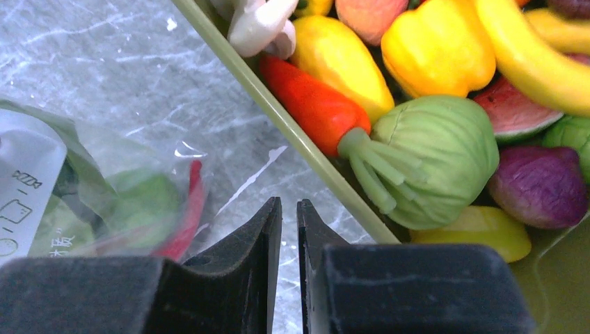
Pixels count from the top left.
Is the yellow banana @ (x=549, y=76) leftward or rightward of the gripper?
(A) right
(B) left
(A)
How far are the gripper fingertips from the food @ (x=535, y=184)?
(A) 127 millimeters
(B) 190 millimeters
(B)
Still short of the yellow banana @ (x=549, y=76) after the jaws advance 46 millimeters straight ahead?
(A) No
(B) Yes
(B)
